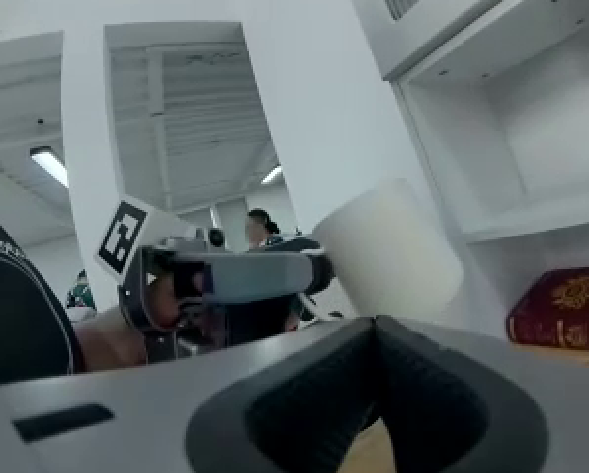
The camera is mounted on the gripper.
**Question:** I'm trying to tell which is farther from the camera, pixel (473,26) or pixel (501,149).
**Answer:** pixel (501,149)

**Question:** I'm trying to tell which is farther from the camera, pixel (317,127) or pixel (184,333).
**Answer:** pixel (317,127)

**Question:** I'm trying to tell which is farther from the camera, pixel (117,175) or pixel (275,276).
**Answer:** pixel (117,175)

